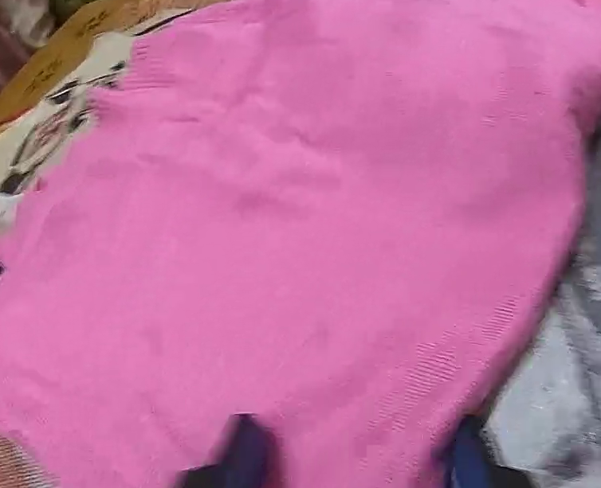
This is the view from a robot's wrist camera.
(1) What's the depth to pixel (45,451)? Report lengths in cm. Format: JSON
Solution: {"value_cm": 12.1}
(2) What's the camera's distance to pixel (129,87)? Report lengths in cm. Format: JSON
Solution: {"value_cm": 26.0}
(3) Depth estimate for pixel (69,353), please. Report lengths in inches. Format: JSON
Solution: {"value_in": 6.0}
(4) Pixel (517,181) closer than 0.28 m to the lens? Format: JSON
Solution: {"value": true}
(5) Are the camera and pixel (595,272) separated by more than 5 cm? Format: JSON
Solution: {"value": true}
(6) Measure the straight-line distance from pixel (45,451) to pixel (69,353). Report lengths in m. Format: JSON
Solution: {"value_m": 0.038}
